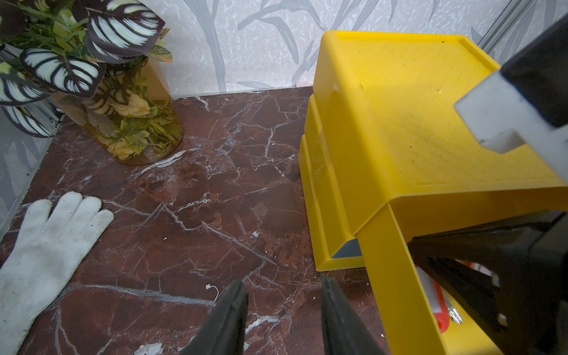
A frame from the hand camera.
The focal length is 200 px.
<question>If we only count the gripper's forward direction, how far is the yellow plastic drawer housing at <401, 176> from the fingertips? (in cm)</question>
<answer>5.1 cm</answer>
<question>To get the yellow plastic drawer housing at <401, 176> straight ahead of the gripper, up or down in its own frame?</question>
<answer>up</answer>
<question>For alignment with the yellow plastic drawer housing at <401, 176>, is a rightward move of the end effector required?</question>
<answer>yes</answer>
